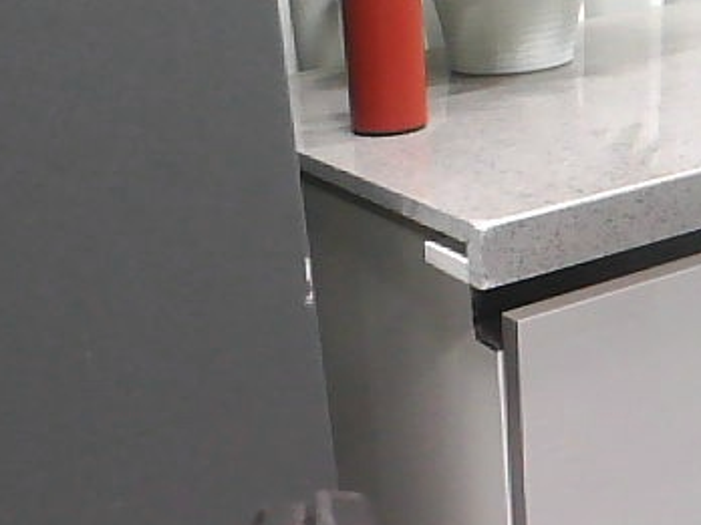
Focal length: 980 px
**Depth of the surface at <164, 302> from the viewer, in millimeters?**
469 mm

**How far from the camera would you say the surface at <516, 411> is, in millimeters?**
668 mm

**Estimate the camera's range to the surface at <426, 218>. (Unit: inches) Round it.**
27 in

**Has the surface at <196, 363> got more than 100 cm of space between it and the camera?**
no

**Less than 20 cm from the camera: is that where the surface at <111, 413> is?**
no

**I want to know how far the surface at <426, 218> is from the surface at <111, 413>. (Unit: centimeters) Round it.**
30 cm

